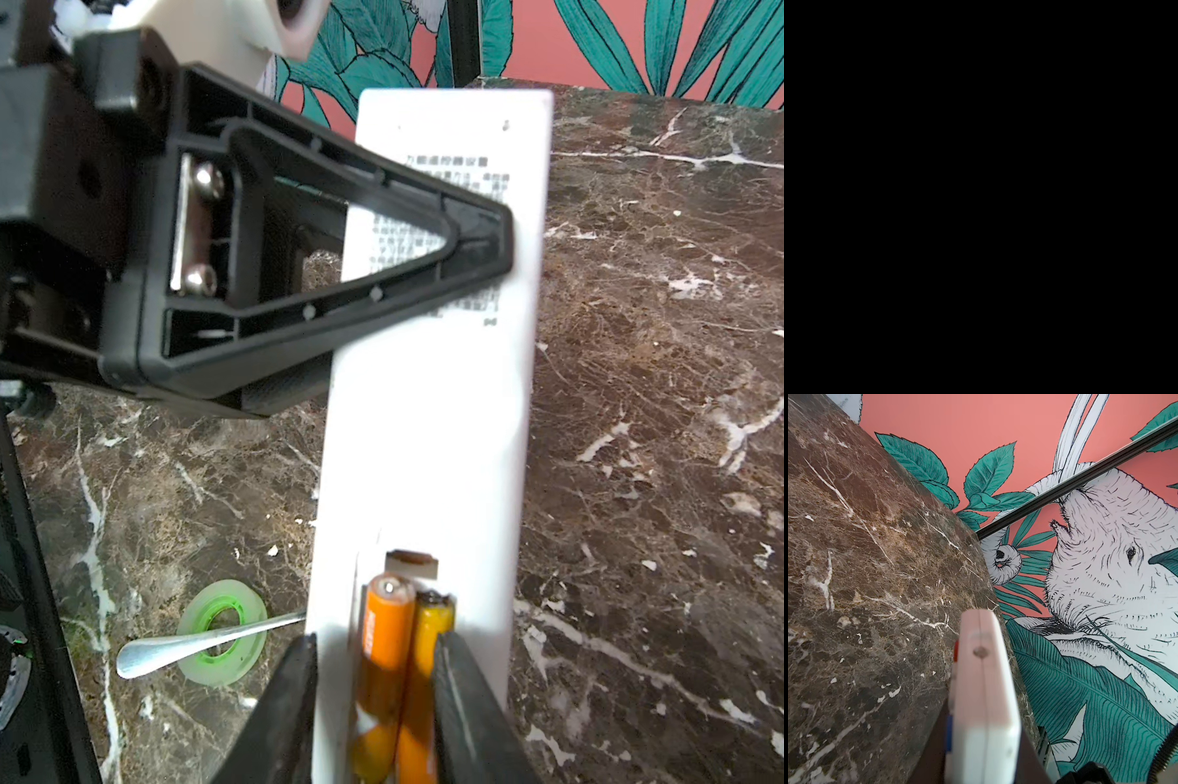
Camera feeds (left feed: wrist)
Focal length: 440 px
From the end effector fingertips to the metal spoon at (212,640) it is 18.4 cm.
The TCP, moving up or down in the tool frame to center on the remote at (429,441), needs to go 3.5 cm up.
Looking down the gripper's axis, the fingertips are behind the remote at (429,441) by 2.5 cm.
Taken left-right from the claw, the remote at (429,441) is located 1.4 cm to the right.
